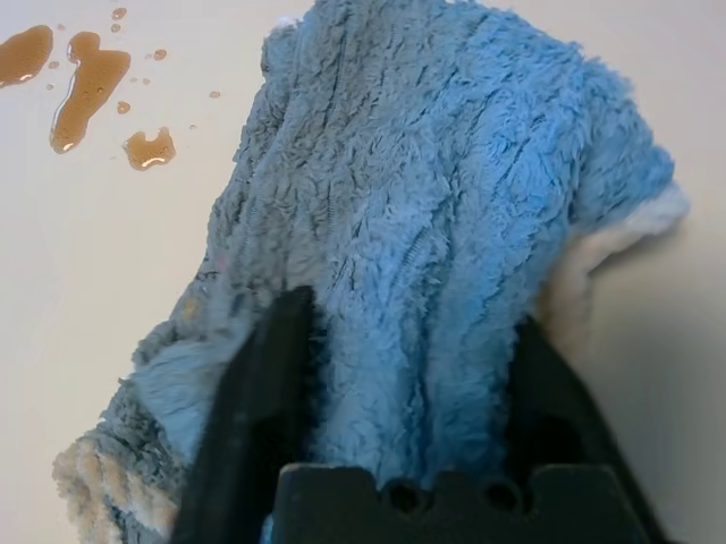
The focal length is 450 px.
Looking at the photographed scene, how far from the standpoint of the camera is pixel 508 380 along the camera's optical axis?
0.277ft

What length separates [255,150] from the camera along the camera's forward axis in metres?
0.12

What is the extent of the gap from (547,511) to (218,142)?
14.1cm

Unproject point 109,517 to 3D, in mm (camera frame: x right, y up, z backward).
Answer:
(-56, -55, -99)

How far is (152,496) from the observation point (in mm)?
96

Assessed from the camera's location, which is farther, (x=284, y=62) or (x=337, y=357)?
(x=284, y=62)

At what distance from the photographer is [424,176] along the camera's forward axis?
9.2 centimetres

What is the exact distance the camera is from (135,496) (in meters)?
0.10

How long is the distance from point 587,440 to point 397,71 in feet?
0.30

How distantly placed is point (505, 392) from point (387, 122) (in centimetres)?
6.6

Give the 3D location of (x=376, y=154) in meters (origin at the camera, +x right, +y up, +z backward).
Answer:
(0.004, 0.027, -0.103)

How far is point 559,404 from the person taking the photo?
0.07 metres

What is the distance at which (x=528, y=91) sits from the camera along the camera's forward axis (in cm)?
9.5

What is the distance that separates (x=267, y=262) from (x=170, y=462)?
0.05 metres

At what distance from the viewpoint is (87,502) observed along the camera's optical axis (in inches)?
4.07

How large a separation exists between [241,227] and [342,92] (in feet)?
0.14

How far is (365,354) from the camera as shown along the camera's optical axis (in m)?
0.08

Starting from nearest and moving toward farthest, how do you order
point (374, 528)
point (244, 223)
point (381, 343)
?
1. point (374, 528)
2. point (381, 343)
3. point (244, 223)

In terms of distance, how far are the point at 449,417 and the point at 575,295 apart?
0.04 meters

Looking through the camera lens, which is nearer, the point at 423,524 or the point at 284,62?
the point at 423,524

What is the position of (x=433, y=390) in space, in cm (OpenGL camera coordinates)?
(1.5, -2.2, -8.4)

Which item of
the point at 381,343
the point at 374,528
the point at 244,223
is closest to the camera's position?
the point at 374,528
